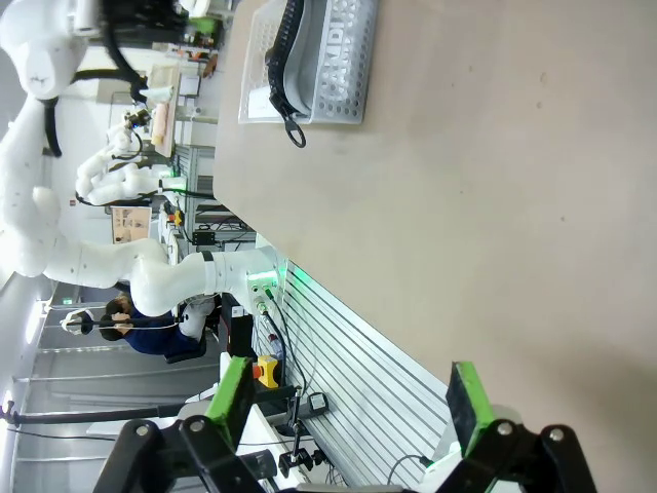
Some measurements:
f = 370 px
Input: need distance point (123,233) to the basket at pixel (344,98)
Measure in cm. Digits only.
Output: 202.7
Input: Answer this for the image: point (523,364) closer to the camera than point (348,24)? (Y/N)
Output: Y
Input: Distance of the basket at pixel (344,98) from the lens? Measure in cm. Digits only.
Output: 38.6
